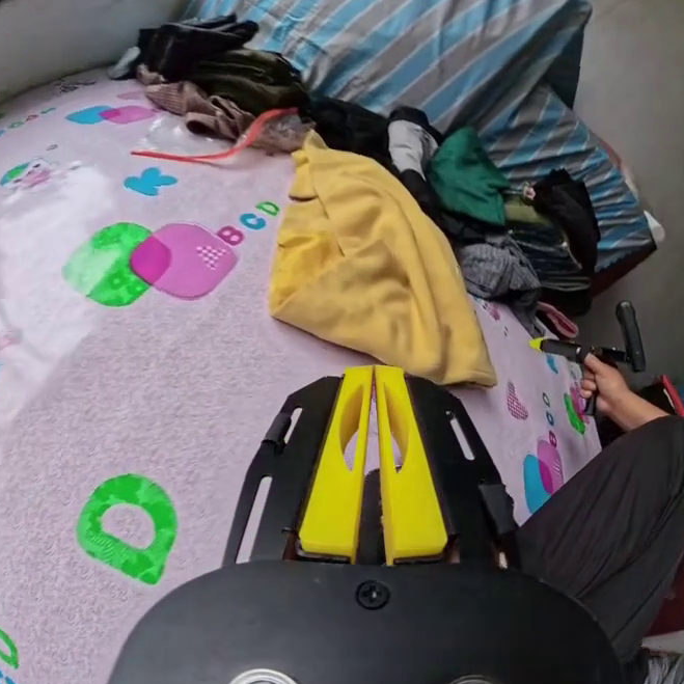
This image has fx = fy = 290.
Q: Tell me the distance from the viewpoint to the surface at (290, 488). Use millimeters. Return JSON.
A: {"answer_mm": 71}
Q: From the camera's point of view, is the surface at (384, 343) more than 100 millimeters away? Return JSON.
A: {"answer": true}
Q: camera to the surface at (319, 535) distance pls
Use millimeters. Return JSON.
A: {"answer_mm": 60}
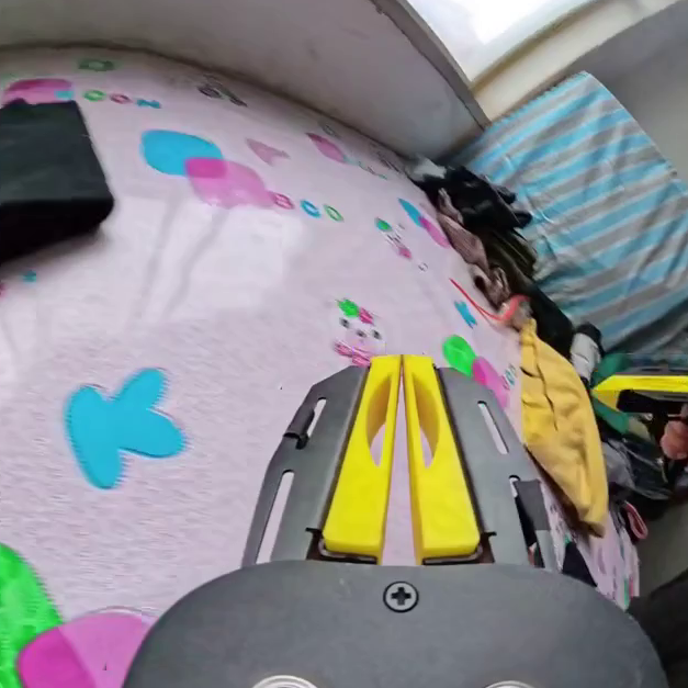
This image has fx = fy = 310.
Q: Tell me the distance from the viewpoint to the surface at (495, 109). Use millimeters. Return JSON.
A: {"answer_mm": 1083}
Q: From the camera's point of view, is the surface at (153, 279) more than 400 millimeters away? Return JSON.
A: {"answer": false}
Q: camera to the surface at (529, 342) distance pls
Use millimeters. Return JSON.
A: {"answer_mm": 820}
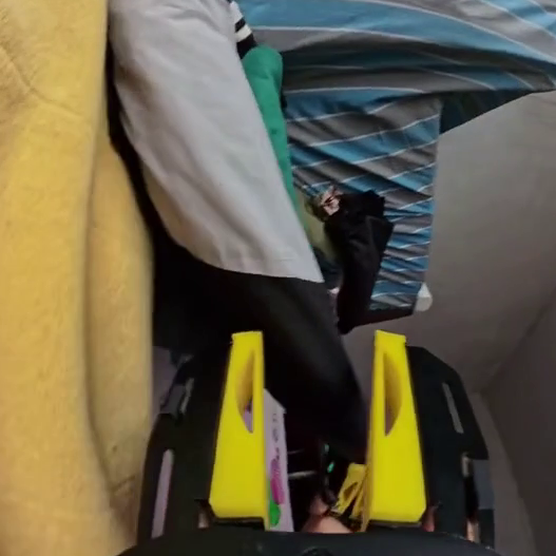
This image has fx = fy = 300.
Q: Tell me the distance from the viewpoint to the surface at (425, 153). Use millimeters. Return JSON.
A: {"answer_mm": 722}
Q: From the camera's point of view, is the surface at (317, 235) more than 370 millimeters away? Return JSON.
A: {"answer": true}
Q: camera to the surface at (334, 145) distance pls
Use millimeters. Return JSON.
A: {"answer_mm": 709}
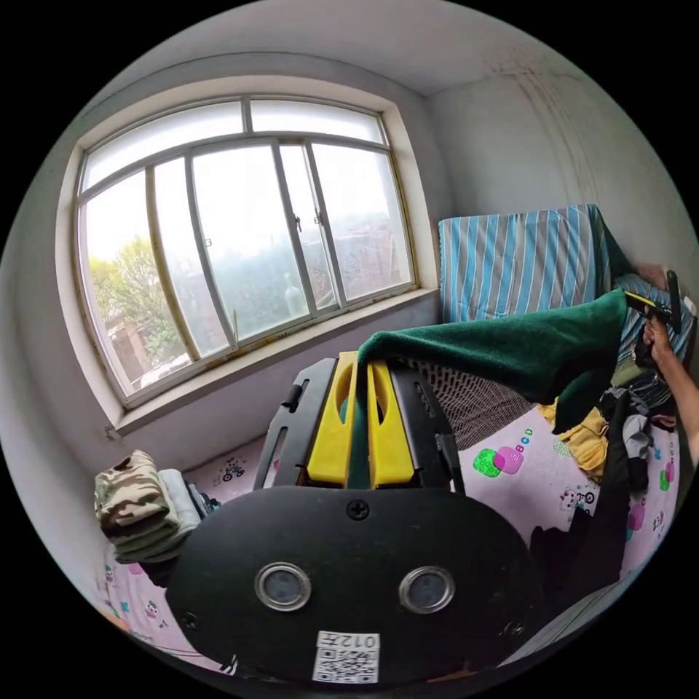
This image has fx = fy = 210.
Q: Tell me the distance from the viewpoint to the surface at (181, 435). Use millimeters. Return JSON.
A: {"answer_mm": 840}
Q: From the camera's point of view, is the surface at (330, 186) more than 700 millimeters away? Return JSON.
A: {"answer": true}
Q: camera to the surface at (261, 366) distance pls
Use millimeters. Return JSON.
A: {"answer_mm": 1013}
